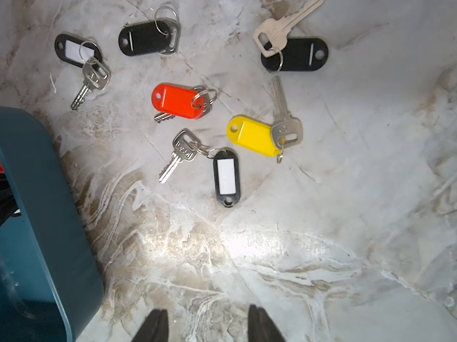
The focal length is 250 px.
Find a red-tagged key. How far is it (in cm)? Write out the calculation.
Position in the image: (173, 98)
Edge pixels: (151, 96), (205, 107)
Size in pixels = sqrt((205 - 151)**2 + (107 - 96)**2) = 55 px
Physical size ~ 5.0 cm
Depth = focal length * physical size / size in pixels = 250 * 5.0 / 55 = 22.7 cm
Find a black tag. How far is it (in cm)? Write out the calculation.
Position in the image: (227, 188)
Edge pixels: (224, 149), (228, 207)
Size in pixels = sqrt((228 - 224)**2 + (207 - 149)**2) = 58 px
Physical size ~ 4.9 cm
Depth = focal length * physical size / size in pixels = 250 * 4.9 / 58 = 21.1 cm
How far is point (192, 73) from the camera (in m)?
0.213
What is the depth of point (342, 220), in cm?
20.8
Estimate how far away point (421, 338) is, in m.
0.213
